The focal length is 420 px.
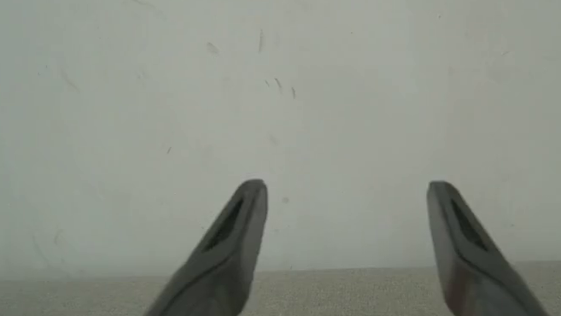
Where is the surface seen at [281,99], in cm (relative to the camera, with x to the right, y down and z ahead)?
(0.1, -7.5, 54.7)

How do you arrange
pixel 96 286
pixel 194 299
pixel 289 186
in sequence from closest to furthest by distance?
pixel 194 299 → pixel 96 286 → pixel 289 186

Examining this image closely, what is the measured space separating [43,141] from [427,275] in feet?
1.773

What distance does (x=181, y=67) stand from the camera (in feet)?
1.815

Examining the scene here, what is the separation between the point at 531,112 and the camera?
0.500m

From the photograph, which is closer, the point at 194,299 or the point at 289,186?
the point at 194,299

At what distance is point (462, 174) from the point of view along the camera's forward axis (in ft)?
1.789

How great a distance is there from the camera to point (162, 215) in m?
0.651

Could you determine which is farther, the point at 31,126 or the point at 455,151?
the point at 31,126

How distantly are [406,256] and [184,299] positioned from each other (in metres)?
0.575

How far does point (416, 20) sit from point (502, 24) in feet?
0.347

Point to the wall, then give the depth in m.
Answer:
(402,3), 0.480 m

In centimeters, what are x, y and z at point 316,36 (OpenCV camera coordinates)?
(4.3, -14.9, 51.0)

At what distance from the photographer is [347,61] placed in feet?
1.689

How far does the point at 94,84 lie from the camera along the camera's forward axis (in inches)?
22.96

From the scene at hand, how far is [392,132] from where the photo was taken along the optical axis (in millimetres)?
541

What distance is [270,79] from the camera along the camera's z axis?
540 mm

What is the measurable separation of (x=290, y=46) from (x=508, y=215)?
37.9 cm
